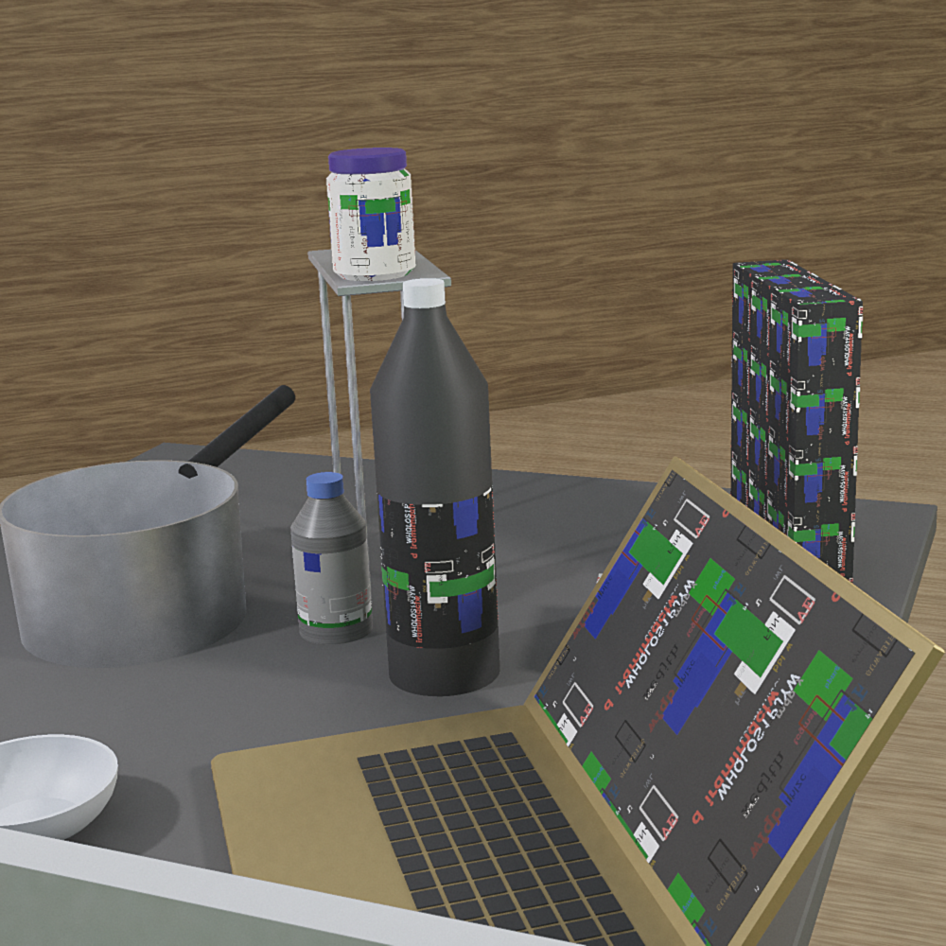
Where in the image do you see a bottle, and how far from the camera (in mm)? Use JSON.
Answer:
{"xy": [331, 565], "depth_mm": 1226}

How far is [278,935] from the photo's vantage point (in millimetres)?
516

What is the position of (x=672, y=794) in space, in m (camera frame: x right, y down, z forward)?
(0.118, 0.191, 0.893)

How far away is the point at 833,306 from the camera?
117.6cm

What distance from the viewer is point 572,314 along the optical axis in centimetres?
474.0

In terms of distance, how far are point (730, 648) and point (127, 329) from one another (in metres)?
3.61

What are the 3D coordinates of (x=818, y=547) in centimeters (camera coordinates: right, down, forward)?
(28.4, 6.1, 123.7)

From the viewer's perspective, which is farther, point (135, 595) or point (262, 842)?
point (135, 595)

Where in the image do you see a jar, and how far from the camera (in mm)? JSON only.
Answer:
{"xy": [371, 214], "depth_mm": 1216}

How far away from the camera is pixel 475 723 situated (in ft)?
3.54

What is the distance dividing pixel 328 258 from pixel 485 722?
0.48 m

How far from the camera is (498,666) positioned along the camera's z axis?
46.28 inches

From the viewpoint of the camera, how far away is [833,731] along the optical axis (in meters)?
0.79

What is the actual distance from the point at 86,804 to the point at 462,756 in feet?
0.82

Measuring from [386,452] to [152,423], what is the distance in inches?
134.11

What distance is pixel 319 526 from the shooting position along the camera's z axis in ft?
4.01

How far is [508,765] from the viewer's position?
101.5 centimetres

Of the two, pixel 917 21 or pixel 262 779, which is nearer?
pixel 262 779
